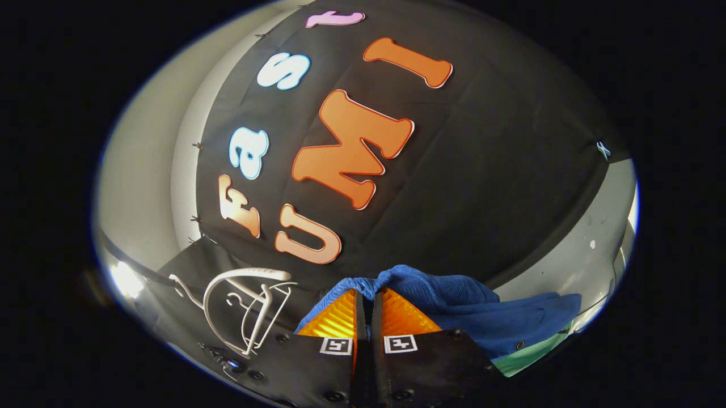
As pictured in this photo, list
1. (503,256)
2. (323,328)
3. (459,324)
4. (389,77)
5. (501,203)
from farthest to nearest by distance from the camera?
(503,256)
(501,203)
(389,77)
(459,324)
(323,328)

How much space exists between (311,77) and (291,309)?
45.96 inches

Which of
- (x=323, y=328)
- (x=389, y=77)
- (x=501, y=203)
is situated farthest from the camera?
(x=501, y=203)

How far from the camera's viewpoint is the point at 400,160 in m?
0.574

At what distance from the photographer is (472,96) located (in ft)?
1.355

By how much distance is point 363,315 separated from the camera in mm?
88

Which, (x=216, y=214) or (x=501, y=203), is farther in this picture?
(x=216, y=214)

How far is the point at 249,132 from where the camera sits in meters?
0.589

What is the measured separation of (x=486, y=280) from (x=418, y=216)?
26.21 inches

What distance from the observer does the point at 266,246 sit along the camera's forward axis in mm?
756

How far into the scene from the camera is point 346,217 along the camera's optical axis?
673 mm

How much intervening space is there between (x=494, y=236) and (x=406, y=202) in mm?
461

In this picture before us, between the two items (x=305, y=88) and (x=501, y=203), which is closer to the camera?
(x=305, y=88)

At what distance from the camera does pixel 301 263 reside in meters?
0.773

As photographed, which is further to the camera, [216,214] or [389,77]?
[216,214]

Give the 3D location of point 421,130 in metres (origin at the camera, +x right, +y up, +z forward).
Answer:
(0.184, 0.289, 0.517)

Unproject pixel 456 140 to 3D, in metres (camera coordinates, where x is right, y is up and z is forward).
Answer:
(0.308, 0.260, 0.513)

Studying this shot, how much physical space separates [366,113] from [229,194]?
2.313ft

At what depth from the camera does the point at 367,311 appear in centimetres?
9.8

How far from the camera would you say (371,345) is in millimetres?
62

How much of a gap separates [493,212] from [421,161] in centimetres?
39.2

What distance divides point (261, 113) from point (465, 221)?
0.963 meters

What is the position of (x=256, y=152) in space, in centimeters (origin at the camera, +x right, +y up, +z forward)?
(-44.5, 26.0, 61.5)
